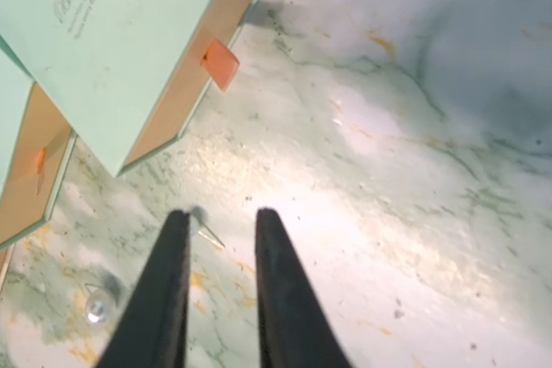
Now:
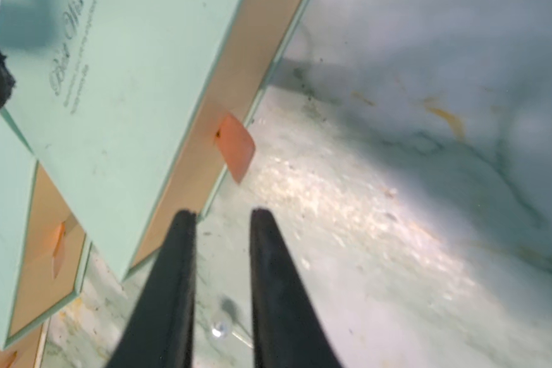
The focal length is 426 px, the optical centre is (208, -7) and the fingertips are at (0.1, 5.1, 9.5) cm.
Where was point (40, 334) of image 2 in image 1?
[3, 263]
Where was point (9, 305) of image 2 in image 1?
out of view
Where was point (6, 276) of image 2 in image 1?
out of view
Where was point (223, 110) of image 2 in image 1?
[212, 37]
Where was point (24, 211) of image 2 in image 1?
[14, 130]
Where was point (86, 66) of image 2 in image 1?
out of view
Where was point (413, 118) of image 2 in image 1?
[359, 46]
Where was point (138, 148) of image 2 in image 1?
[142, 63]
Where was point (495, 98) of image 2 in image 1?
[419, 29]
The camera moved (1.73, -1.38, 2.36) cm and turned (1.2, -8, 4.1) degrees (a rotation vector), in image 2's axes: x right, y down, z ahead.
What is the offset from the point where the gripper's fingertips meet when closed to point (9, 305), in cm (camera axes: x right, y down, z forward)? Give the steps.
Same point in image 1: out of view, so can't triangulate
Estimated depth: about 16.6 cm
Right of the camera: about -7.9 cm
Down from the camera: about 11.4 cm
Offset = (right, down, depth) - fingertips = (-7.9, 11.4, 16.6) - (0.1, 5.1, 9.5) = (-8.0, 6.3, 7.1) cm
If I closed now, would that point be between the fingertips? no
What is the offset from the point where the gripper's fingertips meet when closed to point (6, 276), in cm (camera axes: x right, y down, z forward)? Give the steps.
Same point in image 1: out of view, so can't triangulate
Estimated depth: about 16.5 cm
Right of the camera: about -7.9 cm
Down from the camera: about 10.3 cm
Offset = (right, down, depth) - fingertips = (-7.9, 10.3, 16.5) - (0.1, 5.1, 9.5) = (-8.0, 5.2, 7.0) cm
If I closed now, would that point be between the fingertips? no
